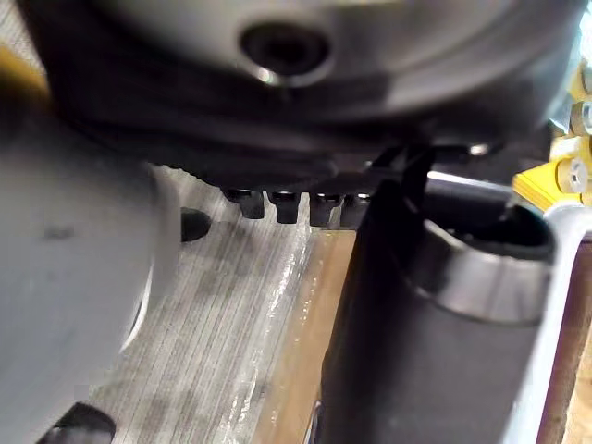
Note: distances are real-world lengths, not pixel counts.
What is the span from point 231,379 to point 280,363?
0.121 metres

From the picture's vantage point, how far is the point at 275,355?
69.4cm

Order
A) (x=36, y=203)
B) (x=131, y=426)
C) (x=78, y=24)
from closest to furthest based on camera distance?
(x=78, y=24) < (x=36, y=203) < (x=131, y=426)

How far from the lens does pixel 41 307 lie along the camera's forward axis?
0.064 metres

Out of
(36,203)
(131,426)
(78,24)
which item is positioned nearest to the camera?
(78,24)

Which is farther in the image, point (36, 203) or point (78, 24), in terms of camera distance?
point (36, 203)

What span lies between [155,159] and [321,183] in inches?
1.67

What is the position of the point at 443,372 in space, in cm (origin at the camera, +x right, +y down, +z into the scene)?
(2.5, 2.5, 5.2)

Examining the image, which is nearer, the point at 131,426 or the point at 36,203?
the point at 36,203

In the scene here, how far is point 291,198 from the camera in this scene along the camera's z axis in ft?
0.402

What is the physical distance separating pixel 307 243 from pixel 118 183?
634mm

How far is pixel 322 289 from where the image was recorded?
0.635 metres

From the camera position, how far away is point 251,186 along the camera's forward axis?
0.086 m

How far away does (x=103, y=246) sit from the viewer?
7.6 centimetres

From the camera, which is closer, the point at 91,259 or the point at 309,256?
the point at 91,259

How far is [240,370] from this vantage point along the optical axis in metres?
0.663

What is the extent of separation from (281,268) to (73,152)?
0.629m

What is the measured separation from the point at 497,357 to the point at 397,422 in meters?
0.025

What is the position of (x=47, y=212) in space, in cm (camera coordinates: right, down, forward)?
(-6.0, -0.6, 6.3)

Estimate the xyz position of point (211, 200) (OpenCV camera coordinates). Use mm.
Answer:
(-219, -83, 620)

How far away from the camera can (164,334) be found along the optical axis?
598 millimetres

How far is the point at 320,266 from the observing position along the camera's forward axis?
66.6cm

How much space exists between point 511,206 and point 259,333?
27.01 inches
